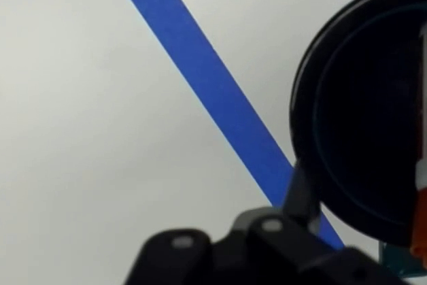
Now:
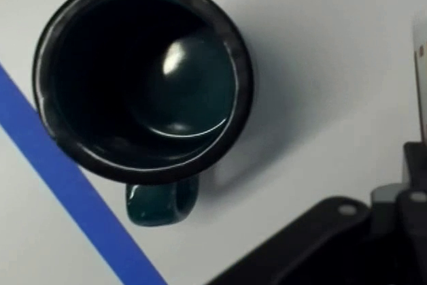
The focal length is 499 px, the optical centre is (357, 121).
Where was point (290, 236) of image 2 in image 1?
on the gripper
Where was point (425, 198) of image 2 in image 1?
on the gripper
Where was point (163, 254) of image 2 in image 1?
hidden
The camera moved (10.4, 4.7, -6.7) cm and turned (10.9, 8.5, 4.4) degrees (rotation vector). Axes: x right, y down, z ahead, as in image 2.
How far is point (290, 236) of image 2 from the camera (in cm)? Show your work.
Same point in image 1: it moves with the camera, so can't triangulate
Estimated depth ≈ 11.0 cm
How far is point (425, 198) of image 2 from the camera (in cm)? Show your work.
Same point in image 1: it moves with the camera, so can't triangulate
Estimated depth ≈ 12.8 cm
